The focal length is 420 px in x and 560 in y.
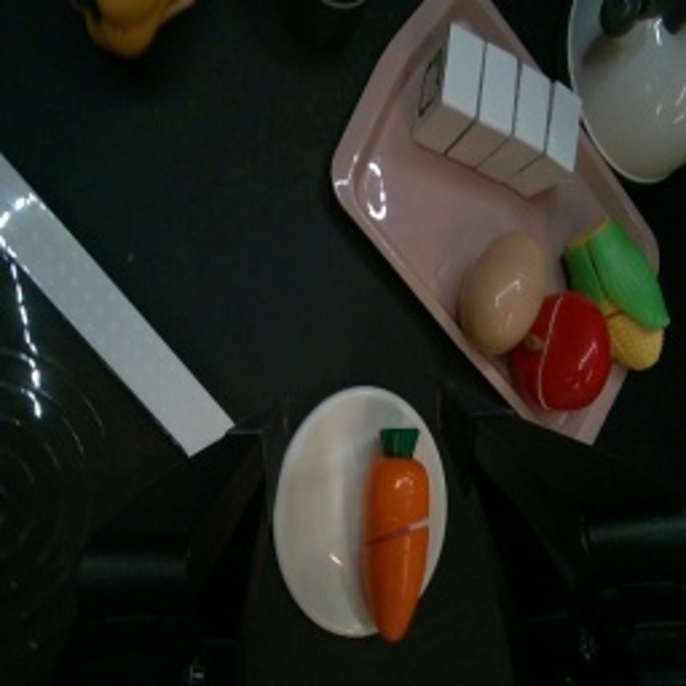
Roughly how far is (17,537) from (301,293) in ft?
0.513

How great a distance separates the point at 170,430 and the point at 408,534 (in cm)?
11.8

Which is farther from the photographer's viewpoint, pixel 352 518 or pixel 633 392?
pixel 633 392

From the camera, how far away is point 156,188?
0.216m

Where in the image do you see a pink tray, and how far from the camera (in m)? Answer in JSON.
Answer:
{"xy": [381, 170], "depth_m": 0.249}

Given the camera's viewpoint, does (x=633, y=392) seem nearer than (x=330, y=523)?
No

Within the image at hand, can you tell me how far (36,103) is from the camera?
0.661ft

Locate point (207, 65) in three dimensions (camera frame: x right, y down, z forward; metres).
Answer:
(-0.074, -0.115, 0.227)

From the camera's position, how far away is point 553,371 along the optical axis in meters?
0.232

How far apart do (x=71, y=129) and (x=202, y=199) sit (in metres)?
0.066

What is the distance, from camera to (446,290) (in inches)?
9.97

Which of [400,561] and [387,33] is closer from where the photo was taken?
[400,561]

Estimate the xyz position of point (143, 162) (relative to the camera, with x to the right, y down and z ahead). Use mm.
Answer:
(-103, -71, 215)

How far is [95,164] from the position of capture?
0.682 feet

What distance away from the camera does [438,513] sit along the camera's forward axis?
23.3cm

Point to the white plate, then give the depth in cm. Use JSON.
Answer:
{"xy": [320, 577], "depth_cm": 21.1}

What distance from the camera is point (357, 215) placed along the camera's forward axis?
23.6 centimetres

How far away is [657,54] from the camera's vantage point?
0.824 ft

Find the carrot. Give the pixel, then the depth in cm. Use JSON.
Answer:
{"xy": [395, 539], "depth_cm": 19.6}

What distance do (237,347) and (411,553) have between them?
0.116 m

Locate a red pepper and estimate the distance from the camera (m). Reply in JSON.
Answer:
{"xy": [558, 352], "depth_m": 0.232}
